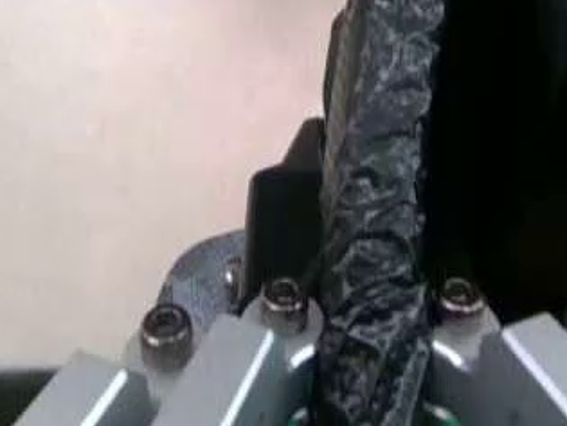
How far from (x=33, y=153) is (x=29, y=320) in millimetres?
120

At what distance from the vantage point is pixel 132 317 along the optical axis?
1.604ft

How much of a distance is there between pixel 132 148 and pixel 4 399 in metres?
0.21

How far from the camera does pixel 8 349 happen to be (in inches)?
18.44

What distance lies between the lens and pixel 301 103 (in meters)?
0.43

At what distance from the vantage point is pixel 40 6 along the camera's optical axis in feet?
1.13

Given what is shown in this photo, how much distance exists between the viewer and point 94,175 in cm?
41.2

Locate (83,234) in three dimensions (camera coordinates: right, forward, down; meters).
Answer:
(-0.148, 0.434, 0.012)

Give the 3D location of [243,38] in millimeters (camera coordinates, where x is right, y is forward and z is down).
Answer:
(-27, 391, -89)

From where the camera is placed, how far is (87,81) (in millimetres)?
375

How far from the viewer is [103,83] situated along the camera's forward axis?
14.94 inches

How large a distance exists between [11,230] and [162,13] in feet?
0.54

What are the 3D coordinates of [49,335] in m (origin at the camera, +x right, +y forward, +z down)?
(-0.187, 0.473, 0.073)

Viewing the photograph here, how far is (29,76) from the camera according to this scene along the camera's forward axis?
14.28 inches

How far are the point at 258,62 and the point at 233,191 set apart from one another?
3.44 inches

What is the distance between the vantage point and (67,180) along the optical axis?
40.8cm

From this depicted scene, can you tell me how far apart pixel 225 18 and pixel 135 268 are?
0.568ft
